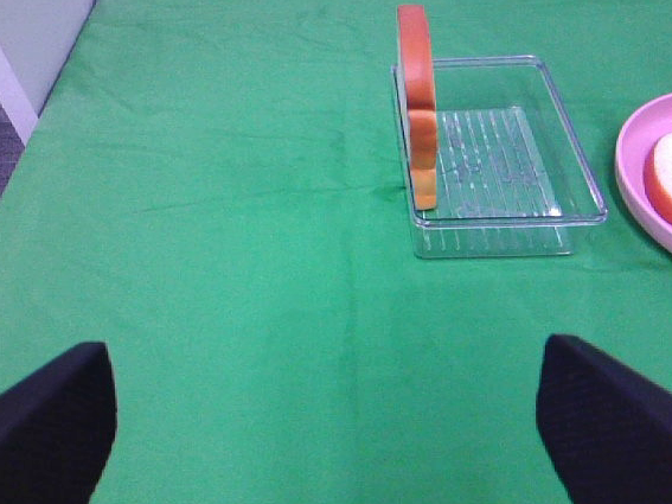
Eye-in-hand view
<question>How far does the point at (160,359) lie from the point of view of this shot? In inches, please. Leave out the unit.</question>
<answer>15.8</answer>
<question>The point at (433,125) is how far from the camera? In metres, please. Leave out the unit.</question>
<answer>0.402</answer>
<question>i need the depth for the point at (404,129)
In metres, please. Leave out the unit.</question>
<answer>0.441</answer>
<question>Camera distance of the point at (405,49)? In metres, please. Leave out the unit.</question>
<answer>0.397</answer>
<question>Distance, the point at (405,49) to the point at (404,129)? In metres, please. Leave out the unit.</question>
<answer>0.064</answer>
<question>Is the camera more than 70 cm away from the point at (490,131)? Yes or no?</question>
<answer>no</answer>
